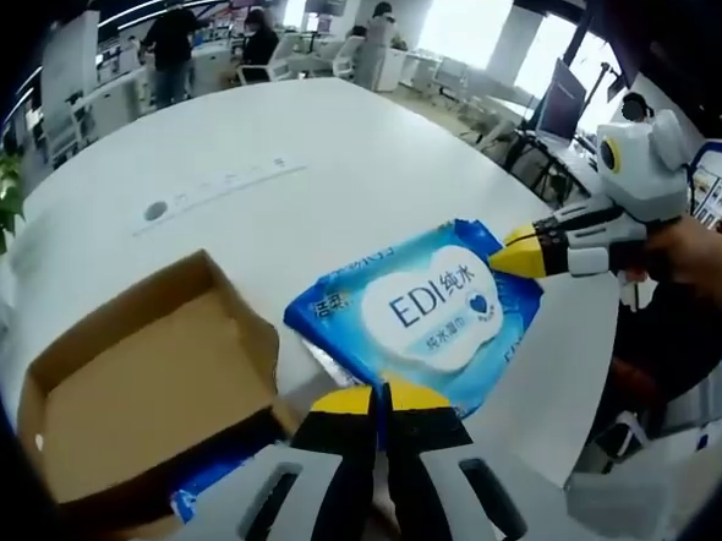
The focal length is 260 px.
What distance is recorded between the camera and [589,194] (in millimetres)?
388

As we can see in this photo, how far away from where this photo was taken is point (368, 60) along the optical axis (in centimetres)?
246.4

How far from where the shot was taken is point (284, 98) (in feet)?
1.924

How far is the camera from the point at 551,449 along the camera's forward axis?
172 mm

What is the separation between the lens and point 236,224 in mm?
290

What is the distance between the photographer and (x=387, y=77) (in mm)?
3132

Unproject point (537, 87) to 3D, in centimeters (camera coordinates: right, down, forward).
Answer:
(273.5, -294.0, 259.6)

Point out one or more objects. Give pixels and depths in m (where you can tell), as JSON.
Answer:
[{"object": "blue wipes pack", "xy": [427, 313], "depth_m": 0.145}, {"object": "open cardboard shoe box", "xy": [140, 381]}]

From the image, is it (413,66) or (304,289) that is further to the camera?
(413,66)

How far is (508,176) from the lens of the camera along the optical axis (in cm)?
52.1

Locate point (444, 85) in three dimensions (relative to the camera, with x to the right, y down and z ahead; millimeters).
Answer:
(1360, -3173, 3410)

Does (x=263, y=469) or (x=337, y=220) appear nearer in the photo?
(x=263, y=469)

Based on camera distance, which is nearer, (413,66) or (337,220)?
(337,220)

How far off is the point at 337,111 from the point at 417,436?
667 millimetres

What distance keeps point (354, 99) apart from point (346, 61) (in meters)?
2.522

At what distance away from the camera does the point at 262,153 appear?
39.2cm

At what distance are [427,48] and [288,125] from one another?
5032 millimetres

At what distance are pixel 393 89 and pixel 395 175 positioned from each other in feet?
13.373
